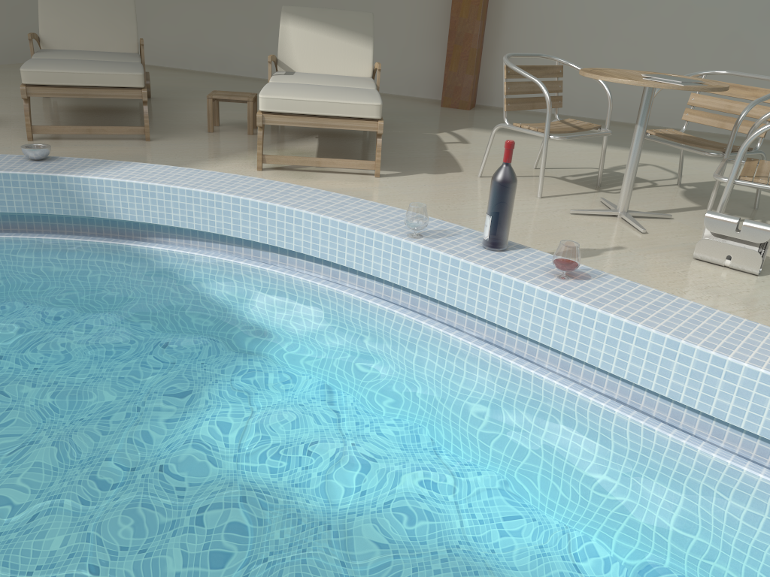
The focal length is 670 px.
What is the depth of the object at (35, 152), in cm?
343.2
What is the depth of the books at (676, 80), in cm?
319.1
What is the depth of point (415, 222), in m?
2.702
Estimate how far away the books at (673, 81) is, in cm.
309.1
